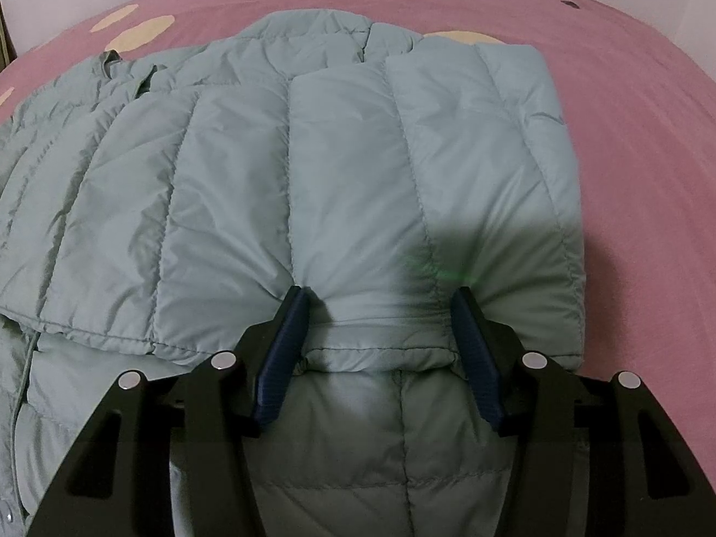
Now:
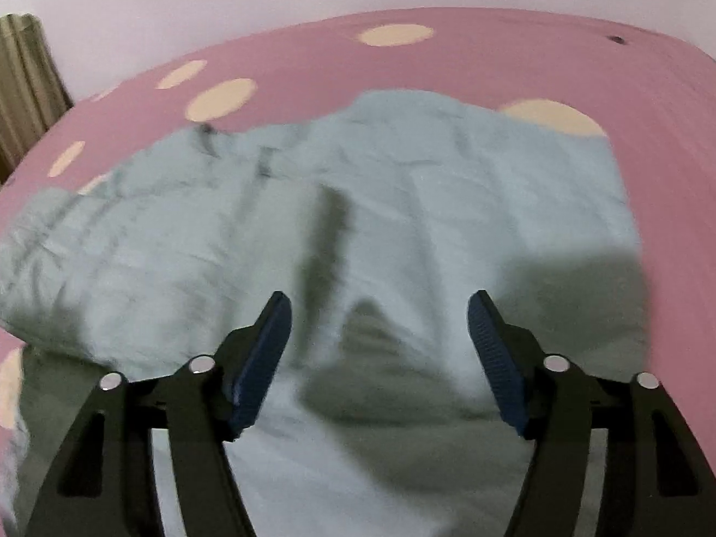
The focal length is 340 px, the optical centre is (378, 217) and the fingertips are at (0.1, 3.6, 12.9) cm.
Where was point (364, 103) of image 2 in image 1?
[266, 21]
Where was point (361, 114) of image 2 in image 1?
[260, 31]
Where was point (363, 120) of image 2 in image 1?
[260, 35]
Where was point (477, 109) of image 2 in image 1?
[388, 26]
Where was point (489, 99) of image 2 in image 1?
[411, 28]
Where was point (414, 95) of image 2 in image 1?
[318, 12]
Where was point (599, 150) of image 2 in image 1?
[529, 59]
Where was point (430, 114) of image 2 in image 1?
[331, 28]
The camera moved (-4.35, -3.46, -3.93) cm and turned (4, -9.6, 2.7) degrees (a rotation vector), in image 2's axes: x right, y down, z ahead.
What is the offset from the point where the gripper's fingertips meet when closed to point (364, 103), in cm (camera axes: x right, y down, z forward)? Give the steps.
Match in image 1: (266, 21)
Lens distortion: too large to triangulate
Depth ~ 28.5 cm
Right of the camera ~ -1.2 cm
Down from the camera ~ -9.9 cm
From the fingertips = (right, down, depth) - fingertips = (-1.2, -9.9, 28.5) - (0.1, 3.6, 12.9) = (-1.3, -13.5, 15.6) cm
Would closing now pinch that exact spot? no
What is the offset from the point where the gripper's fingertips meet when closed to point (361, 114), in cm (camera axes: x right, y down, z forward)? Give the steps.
Match in image 1: (260, 31)
Lens distortion: too large to triangulate
Depth ~ 27.8 cm
Right of the camera ~ -1.4 cm
Down from the camera ~ -8.7 cm
From the fingertips = (right, down, depth) - fingertips = (-1.4, -8.7, 27.8) - (0.1, 3.6, 12.9) = (-1.5, -12.3, 14.9) cm
Would closing now pinch that exact spot? no
